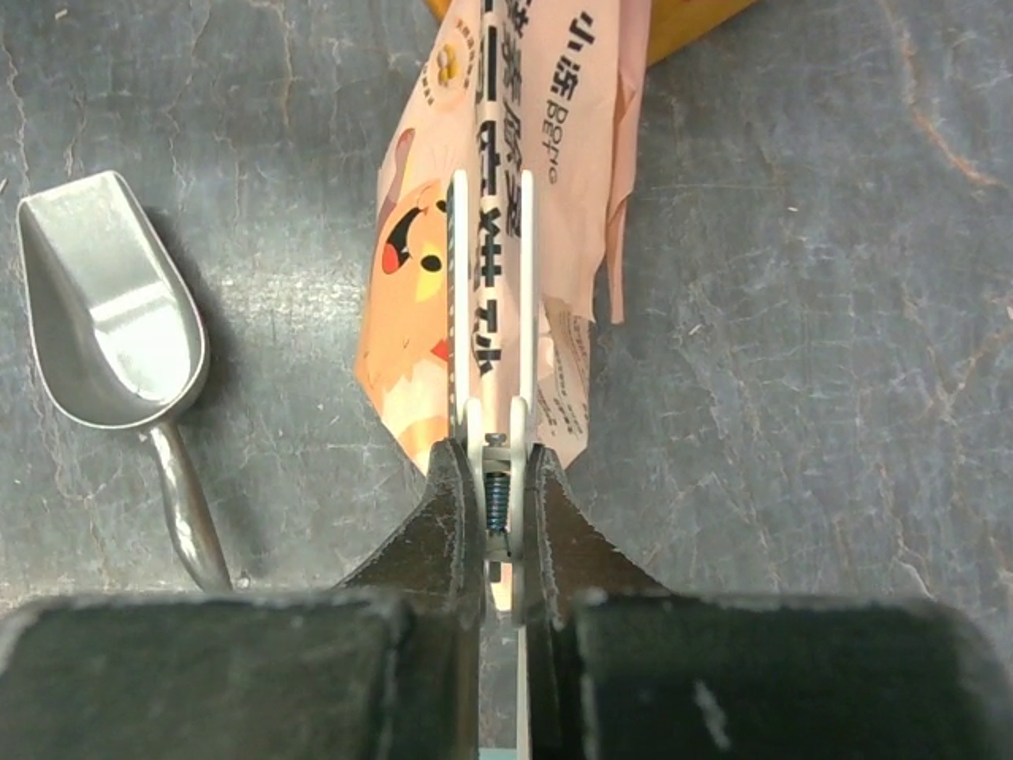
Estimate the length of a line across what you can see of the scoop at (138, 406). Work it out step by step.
True size ~ 21.7 cm
Opposite edges: (69, 182), (190, 575)
Apparent size = sqrt((190 - 69)**2 + (575 - 182)**2) = 411 px
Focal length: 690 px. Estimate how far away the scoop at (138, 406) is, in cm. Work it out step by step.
Distance = focal length * true size / apparent size = 690 * 21.7 / 411 = 36.4 cm
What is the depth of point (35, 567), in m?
0.359
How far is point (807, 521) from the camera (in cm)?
41.0
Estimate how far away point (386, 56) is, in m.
0.420
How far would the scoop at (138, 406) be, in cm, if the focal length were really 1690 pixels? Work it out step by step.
Distance = focal length * true size / apparent size = 1690 * 21.7 / 411 = 89.2 cm
